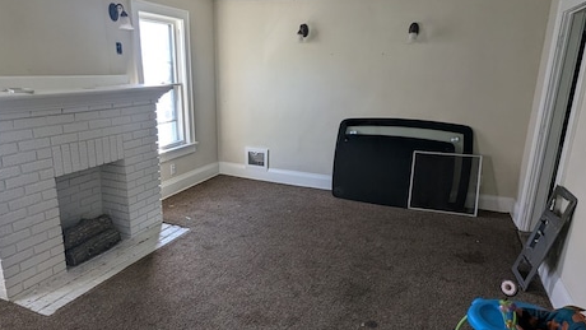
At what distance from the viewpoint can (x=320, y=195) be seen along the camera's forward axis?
4.46m

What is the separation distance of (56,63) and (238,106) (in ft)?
7.78

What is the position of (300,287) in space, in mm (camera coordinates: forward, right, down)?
(2562, 44, 829)

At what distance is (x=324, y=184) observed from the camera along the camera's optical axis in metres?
4.67

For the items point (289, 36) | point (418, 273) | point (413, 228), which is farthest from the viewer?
point (289, 36)

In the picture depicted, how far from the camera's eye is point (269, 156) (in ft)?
16.0

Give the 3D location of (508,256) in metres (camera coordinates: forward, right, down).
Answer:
(3.08, 1.71, 0.73)

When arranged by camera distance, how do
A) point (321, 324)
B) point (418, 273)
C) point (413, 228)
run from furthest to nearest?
1. point (413, 228)
2. point (418, 273)
3. point (321, 324)

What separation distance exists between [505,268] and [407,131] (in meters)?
1.77

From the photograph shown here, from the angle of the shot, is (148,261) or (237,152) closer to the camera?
(148,261)

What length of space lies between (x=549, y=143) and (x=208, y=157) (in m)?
3.66

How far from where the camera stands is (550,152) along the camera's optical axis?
340 centimetres

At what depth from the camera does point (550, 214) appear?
265 cm

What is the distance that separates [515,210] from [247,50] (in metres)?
3.41

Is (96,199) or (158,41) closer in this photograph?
(96,199)

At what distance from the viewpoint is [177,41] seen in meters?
4.21

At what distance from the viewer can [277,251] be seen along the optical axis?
3052mm

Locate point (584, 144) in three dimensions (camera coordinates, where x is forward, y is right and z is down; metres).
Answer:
(2.41, 1.78, -0.12)

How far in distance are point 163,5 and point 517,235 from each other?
3.96 meters

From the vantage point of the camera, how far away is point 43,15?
262 cm

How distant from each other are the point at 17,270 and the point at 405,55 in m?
3.84

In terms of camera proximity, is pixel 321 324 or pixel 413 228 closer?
pixel 321 324

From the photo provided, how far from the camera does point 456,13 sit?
384 centimetres
